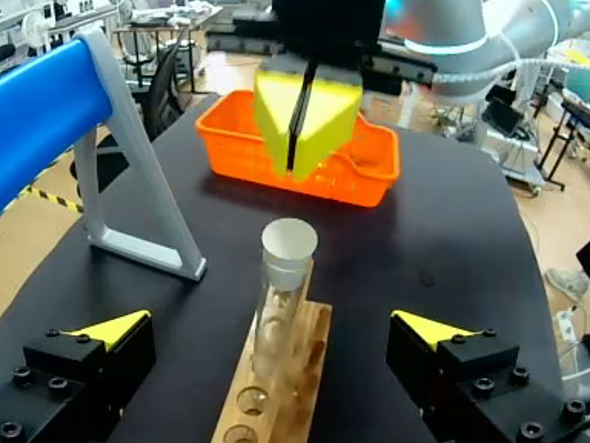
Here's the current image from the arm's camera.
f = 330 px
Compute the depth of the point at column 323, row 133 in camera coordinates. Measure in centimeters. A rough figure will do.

12 cm

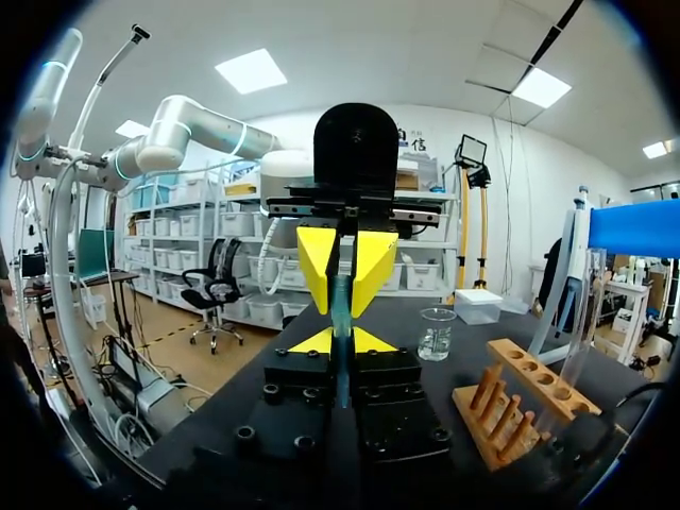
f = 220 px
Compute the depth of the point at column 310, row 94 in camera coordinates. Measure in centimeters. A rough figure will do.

214 cm

